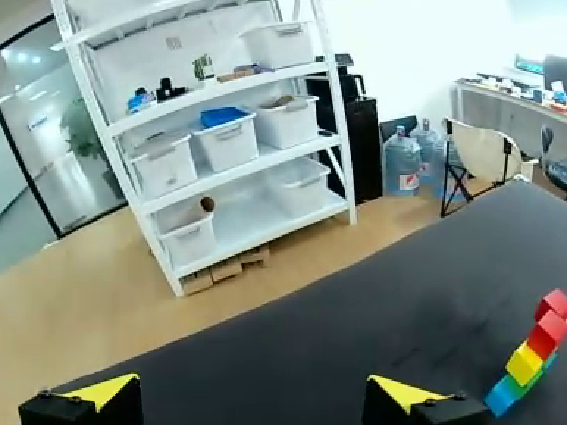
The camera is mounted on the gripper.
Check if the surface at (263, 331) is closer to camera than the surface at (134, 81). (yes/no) Yes
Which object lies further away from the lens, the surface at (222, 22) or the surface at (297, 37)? The surface at (222, 22)
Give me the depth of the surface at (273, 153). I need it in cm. About 151cm
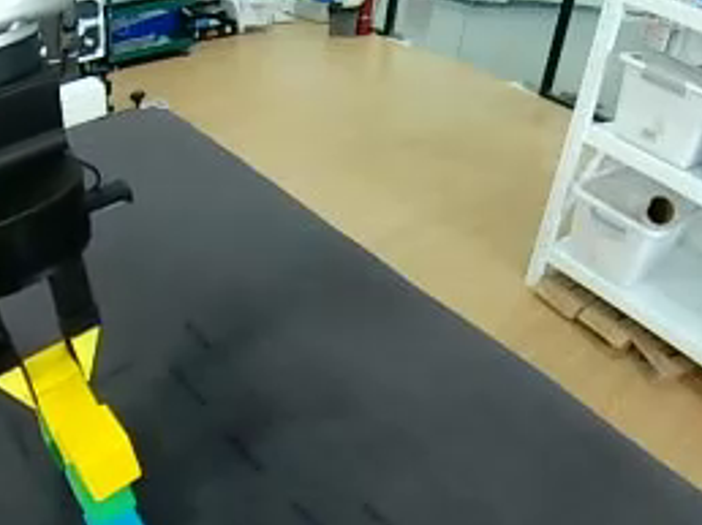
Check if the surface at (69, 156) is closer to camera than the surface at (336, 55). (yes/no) Yes
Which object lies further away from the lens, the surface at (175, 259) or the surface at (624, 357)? The surface at (624, 357)
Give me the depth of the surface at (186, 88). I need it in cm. About 291cm
